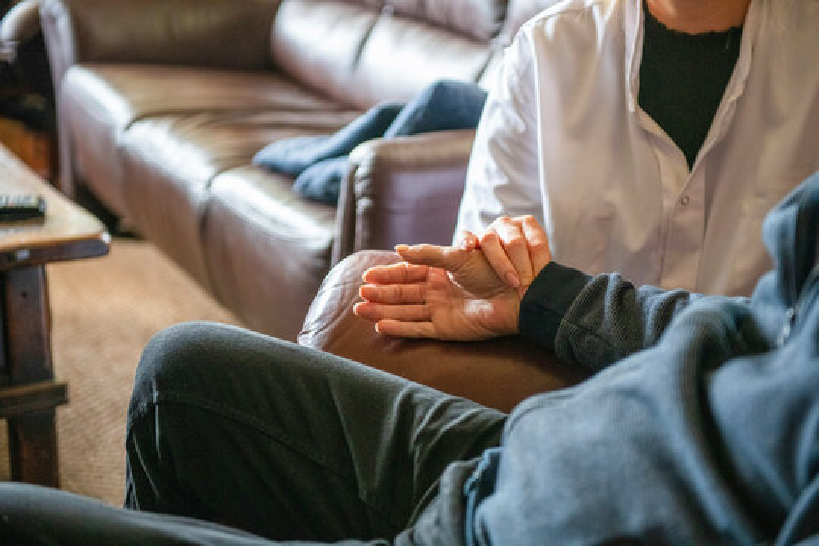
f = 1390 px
<question>Distance between the black sleeve cuff located at [549, 302] and the sofa armrest located at [426, 357] please
A) 0.05 meters
B) 0.09 meters
C) 0.15 meters
D) 0.27 meters</question>
<answer>C</answer>
<question>How much length does the black sleeve cuff have?
A) 0.34 meters
B) 0.17 meters
C) 0.09 meters</question>
<answer>C</answer>
